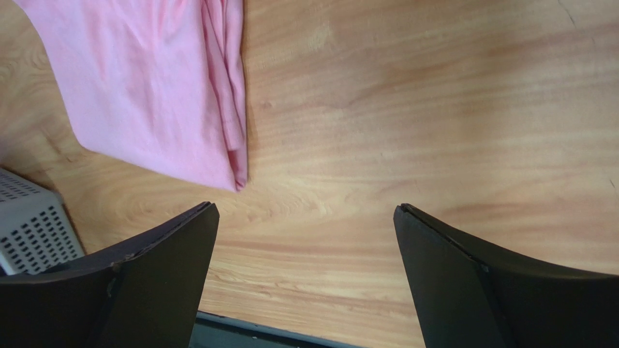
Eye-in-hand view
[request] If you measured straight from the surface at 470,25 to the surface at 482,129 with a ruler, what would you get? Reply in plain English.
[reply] Taking depth into account, the surface at 470,25 and the surface at 482,129 are 56 millimeters apart.
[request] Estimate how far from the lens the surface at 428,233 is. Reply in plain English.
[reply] The camera sees the surface at 428,233 at a depth of 108 millimeters.
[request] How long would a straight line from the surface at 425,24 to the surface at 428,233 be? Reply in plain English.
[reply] The surface at 425,24 and the surface at 428,233 sit about 118 millimeters from each other.
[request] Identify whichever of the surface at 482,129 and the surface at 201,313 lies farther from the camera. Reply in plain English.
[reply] Of the surface at 482,129 and the surface at 201,313, the one farther from the camera is the surface at 201,313.
